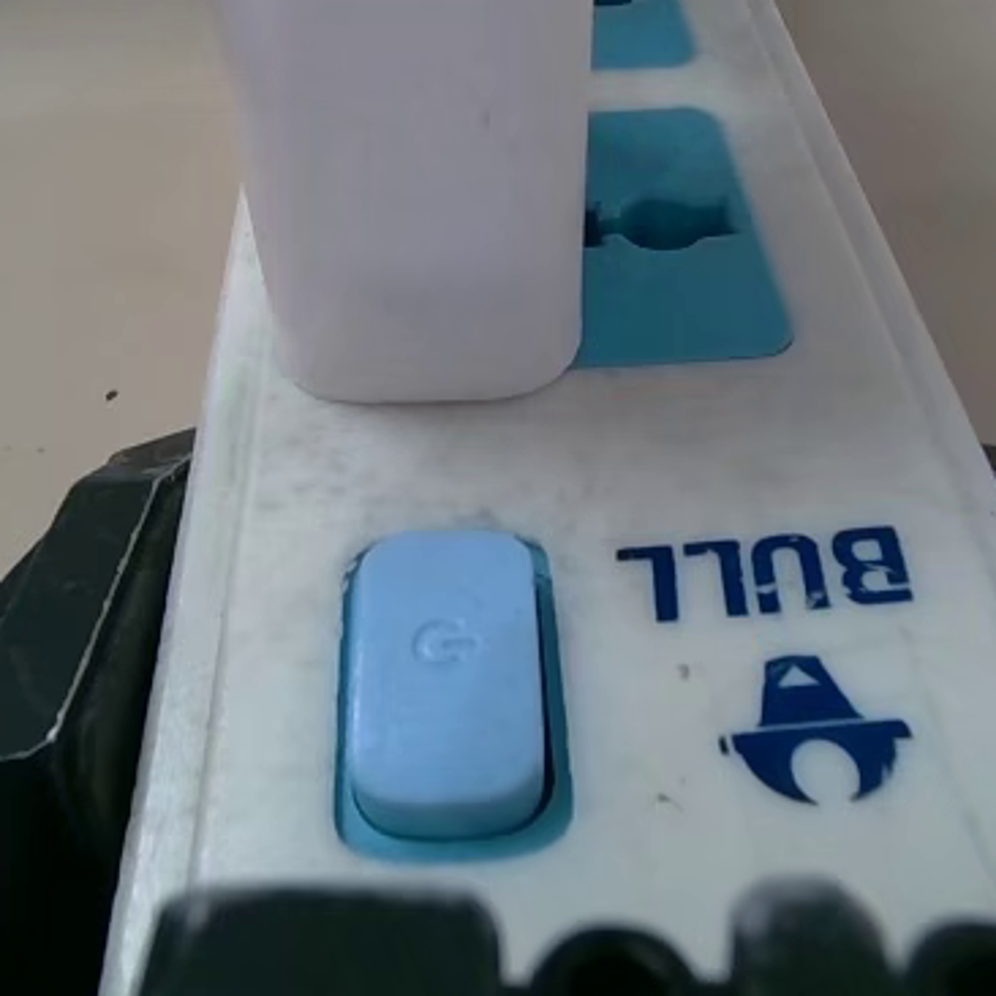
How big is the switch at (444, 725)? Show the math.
Physical span: about 1.8 cm
Endpoints: (444, 532), (444, 839)
Span in the image = 839 - 532 = 307 px
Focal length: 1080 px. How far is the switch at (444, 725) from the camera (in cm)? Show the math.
Distance from the camera = focal length * physical span / span in the image = 1080 * 1.8 / 307 = 6.3 cm
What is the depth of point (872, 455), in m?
0.075
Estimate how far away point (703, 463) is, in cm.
7.5
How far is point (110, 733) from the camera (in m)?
0.064
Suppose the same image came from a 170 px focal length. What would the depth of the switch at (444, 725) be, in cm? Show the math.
Distance from the camera = focal length * physical span / span in the image = 170 * 1.8 / 307 = 1.0 cm
